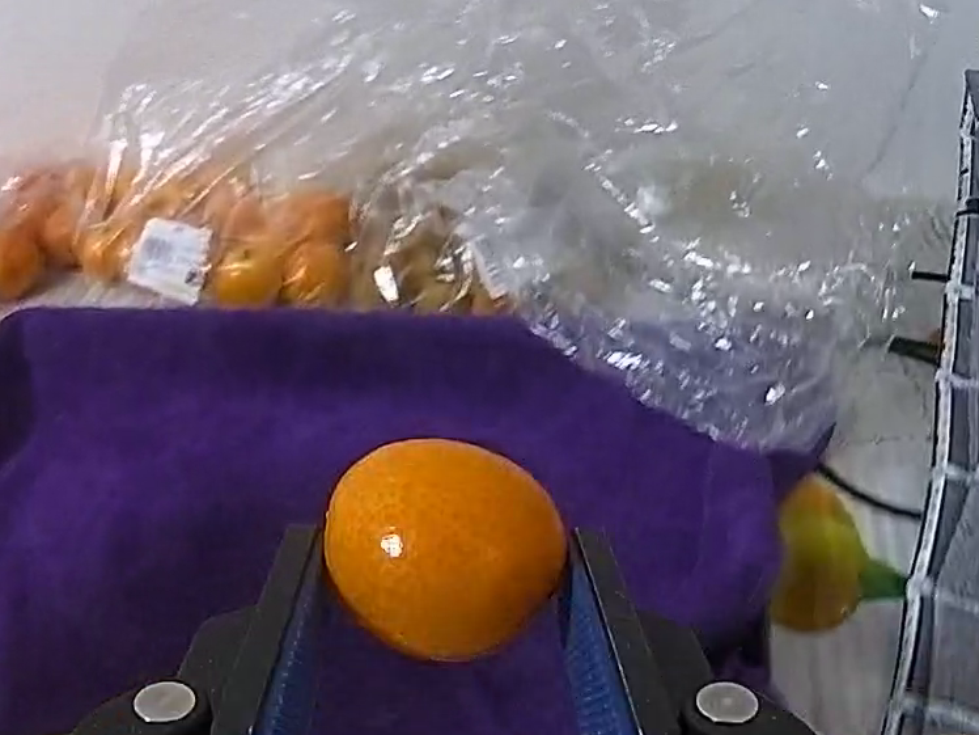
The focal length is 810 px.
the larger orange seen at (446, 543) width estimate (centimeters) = 3.3
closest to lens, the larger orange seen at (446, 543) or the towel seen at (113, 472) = larger orange
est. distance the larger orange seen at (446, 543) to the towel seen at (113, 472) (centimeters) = 25.2
